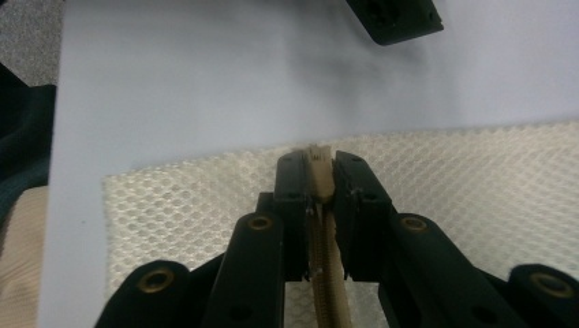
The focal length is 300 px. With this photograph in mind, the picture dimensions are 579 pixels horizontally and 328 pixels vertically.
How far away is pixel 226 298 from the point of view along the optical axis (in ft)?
0.15

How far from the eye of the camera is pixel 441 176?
12.9cm

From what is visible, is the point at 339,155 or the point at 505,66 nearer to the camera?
the point at 339,155

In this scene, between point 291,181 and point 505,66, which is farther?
point 505,66

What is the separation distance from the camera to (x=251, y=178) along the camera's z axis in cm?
12.6

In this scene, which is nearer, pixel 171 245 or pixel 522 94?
pixel 171 245

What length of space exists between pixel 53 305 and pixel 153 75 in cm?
10.4

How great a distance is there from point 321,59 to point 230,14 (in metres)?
0.05

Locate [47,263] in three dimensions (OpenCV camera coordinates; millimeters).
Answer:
(-98, 40, 119)

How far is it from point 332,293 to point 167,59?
0.409ft

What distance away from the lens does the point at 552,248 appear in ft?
0.39

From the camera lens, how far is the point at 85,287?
0.12m

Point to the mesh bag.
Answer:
(478,205)

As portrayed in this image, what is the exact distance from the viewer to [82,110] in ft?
0.44

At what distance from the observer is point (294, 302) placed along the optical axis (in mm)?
110

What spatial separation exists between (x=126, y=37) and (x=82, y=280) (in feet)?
0.36

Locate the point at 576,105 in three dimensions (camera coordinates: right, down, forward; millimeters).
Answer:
(138, -28, 142)

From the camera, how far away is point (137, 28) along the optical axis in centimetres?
14.4
